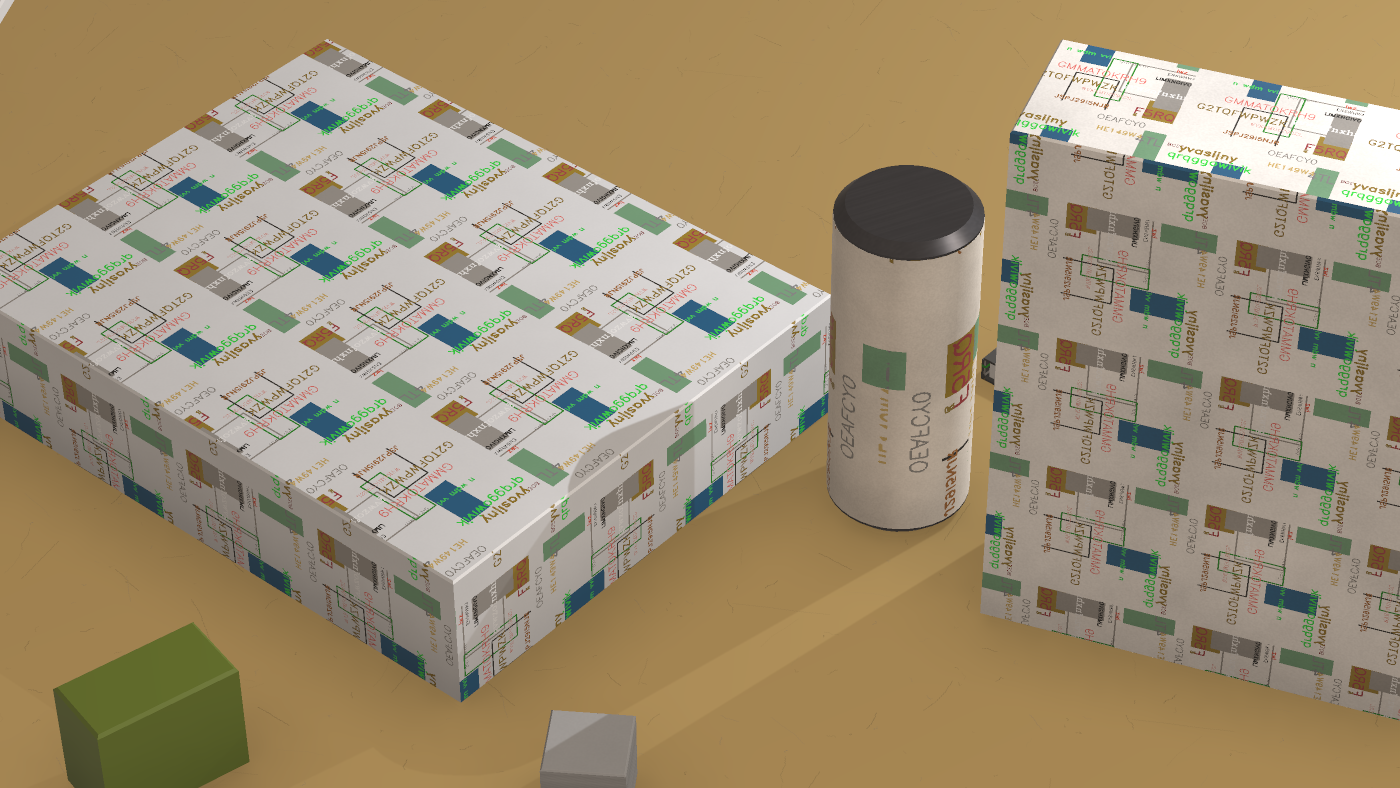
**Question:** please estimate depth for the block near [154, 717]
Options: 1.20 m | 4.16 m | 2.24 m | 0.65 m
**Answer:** 1.20 m

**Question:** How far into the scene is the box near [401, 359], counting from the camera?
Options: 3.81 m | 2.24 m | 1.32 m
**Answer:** 1.32 m

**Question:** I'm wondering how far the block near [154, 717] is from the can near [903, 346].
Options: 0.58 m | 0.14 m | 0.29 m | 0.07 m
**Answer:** 0.29 m

